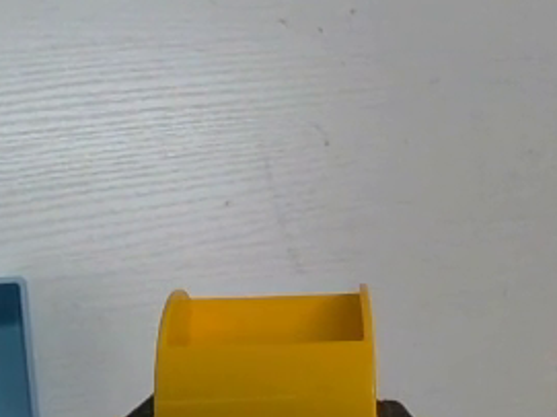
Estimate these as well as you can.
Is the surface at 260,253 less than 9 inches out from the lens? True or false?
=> false
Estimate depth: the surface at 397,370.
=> about 15.7 inches
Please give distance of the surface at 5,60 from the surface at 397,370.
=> about 9.1 inches
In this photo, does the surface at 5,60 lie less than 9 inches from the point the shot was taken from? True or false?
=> false
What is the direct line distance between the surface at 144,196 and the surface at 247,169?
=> about 2.0 inches
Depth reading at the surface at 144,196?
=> about 14.5 inches
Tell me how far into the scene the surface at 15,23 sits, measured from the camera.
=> about 14.2 inches
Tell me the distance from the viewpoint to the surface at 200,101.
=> about 15.1 inches
